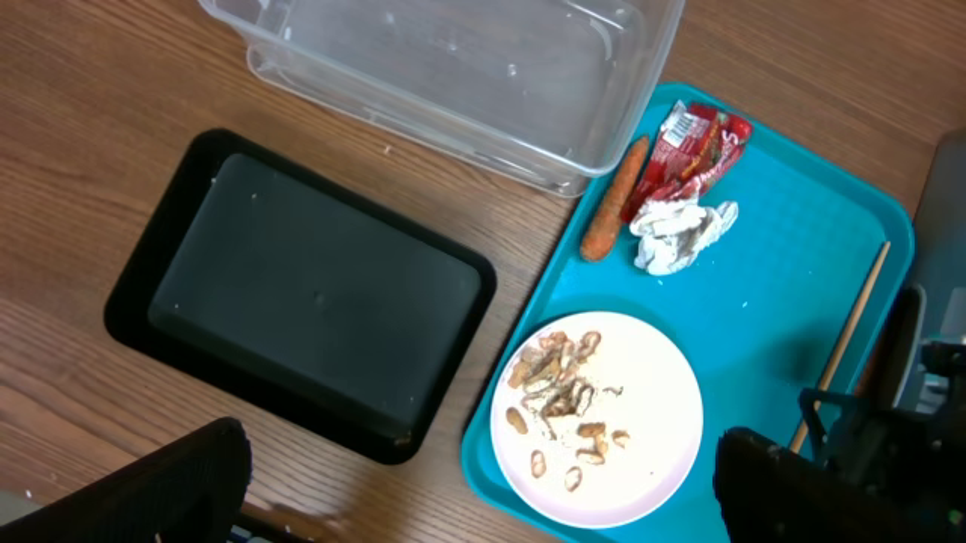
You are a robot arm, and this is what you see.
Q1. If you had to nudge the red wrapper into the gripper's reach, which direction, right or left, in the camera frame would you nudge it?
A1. left

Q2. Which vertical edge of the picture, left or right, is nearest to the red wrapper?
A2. right

